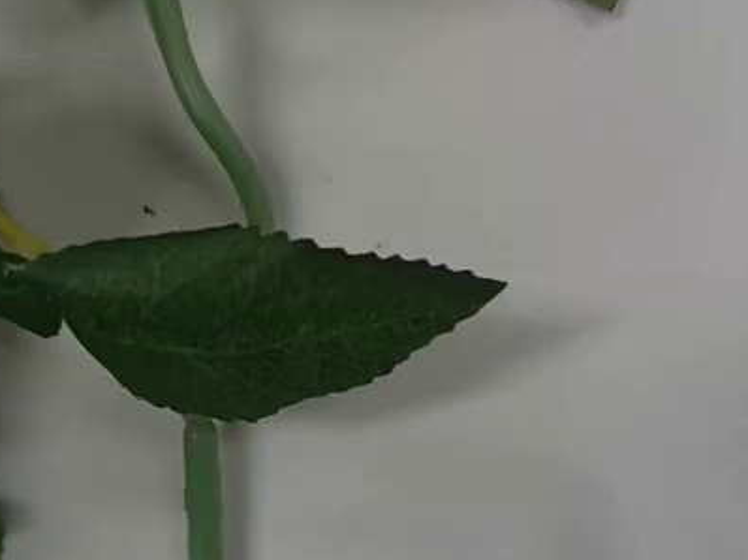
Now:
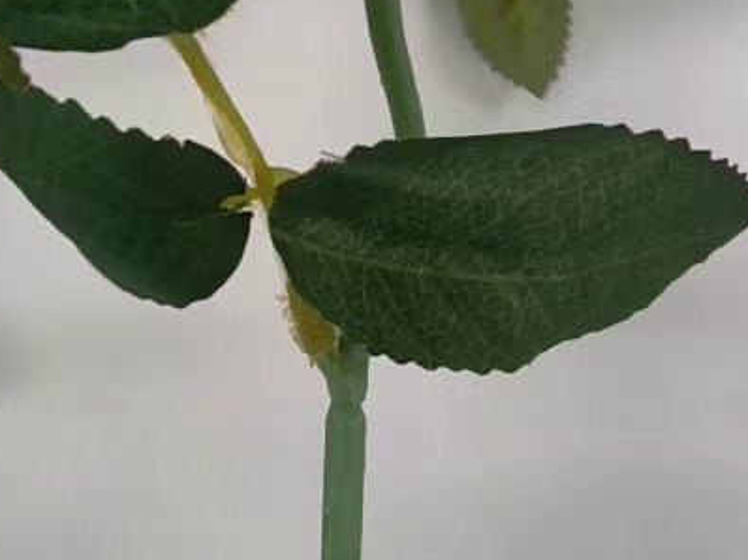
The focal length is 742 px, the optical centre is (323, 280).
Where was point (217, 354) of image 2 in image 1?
out of view
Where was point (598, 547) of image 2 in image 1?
out of view
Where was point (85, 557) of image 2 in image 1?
out of view
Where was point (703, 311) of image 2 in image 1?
out of view
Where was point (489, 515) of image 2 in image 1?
out of view
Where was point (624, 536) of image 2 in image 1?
out of view
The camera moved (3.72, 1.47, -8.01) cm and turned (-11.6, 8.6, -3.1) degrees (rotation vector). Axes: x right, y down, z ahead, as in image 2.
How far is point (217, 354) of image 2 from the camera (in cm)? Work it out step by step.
In image 1: out of view, so can't triangulate
Depth ≈ 21.0 cm
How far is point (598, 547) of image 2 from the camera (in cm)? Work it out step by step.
In image 1: out of view, so can't triangulate
Depth ≈ 22.5 cm
